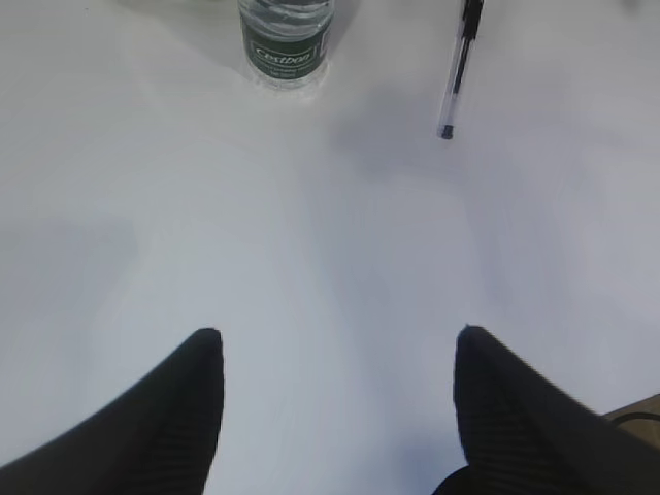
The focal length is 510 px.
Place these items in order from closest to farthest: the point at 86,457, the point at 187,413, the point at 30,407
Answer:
1. the point at 86,457
2. the point at 187,413
3. the point at 30,407

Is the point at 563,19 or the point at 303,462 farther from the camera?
the point at 563,19

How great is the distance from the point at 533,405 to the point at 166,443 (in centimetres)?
6.1

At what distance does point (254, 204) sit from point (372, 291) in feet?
0.348

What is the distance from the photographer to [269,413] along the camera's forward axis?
13.70 inches

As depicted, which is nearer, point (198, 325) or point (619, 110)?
point (198, 325)

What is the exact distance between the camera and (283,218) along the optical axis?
14.43 inches

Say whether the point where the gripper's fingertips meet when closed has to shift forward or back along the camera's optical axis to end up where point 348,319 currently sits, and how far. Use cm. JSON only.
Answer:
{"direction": "forward", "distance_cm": 24.1}

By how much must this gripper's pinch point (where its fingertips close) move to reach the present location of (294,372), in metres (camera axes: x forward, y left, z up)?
(0.232, 0.027, -0.067)

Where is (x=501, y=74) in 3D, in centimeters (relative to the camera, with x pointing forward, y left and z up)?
(39.8, -13.3, 12.2)

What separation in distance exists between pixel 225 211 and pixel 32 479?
1.000 feet

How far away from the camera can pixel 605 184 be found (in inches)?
15.53

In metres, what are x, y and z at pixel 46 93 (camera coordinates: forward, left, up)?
(0.362, 0.200, 0.097)

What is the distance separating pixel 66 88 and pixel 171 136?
0.081 metres

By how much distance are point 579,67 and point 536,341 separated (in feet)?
0.715

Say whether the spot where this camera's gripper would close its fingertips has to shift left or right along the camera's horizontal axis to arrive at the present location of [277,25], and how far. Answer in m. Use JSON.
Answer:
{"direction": "left", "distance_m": 0.032}

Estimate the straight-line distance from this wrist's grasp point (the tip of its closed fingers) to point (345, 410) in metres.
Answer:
0.250

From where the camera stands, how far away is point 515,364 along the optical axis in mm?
98

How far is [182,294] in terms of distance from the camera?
35.3 cm

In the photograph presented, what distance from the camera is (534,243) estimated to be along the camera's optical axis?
0.382m

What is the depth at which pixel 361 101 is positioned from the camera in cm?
38.5

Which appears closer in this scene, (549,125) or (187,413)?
(187,413)

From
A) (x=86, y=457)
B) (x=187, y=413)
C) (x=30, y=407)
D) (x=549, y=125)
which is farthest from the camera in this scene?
(x=549, y=125)

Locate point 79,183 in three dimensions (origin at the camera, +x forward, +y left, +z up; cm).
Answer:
(35.6, 17.4, 3.3)

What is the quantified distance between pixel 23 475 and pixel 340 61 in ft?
1.192

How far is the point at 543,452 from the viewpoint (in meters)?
0.075

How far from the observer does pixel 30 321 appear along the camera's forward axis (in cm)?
34.1
